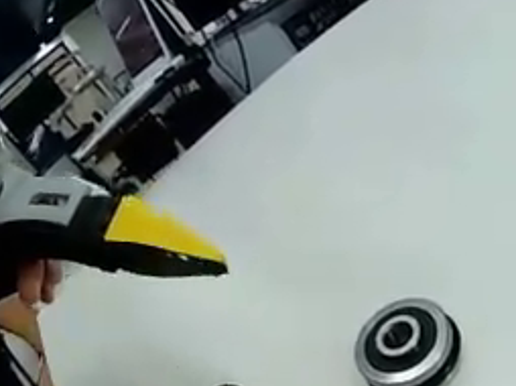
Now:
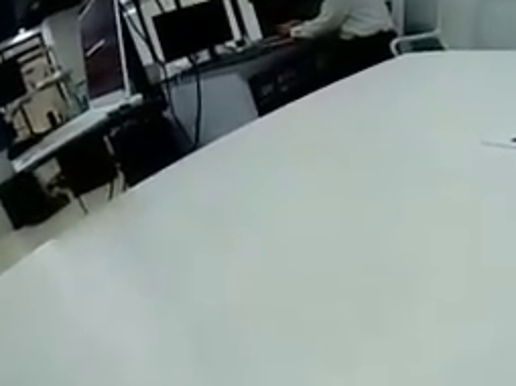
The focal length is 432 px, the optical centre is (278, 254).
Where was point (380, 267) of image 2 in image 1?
[461, 141]
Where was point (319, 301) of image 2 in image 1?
[409, 185]
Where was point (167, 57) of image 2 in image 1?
[195, 27]
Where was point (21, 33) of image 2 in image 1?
[43, 48]
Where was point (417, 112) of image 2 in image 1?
[455, 5]
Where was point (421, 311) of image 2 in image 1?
[511, 171]
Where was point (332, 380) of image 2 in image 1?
[440, 252]
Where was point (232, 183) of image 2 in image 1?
[294, 110]
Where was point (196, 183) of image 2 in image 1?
[258, 121]
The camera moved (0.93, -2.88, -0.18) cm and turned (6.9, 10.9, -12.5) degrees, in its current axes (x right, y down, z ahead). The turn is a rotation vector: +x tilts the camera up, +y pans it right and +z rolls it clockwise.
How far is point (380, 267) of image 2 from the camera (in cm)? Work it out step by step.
In image 1: (461, 141)
Lens distortion: too large to triangulate
Depth by eye ≈ 29.5 cm
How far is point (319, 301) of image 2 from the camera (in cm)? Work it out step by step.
In image 1: (409, 185)
Lens distortion: too large to triangulate
Depth by eye ≈ 28.2 cm
